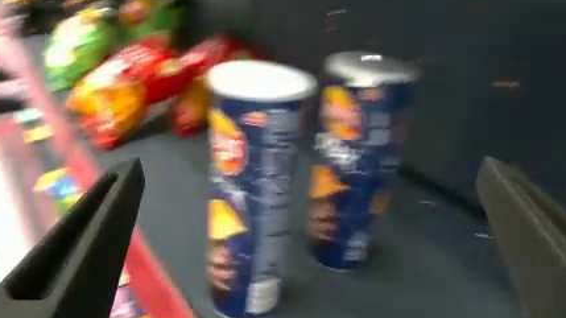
- Let me know the depth of pixel <488, 144>.
(A) 26.5 cm (B) 47.1 cm (C) 83.6 cm (D) 148.5 cm
- (B) 47.1 cm
- what depth is pixel <255, 277> at
(A) 9.3 cm (B) 18.1 cm (C) 35.3 cm
- (C) 35.3 cm
- How far away from the viewer does pixel <60, 242> sit?
(A) 5.6 cm (B) 9.2 cm (C) 3.4 cm (D) 2.1 cm
- (B) 9.2 cm
- Tell me the distance from the viewpoint to pixel <325, 57>.
(A) 136.6 cm (B) 63.5 cm
- (B) 63.5 cm
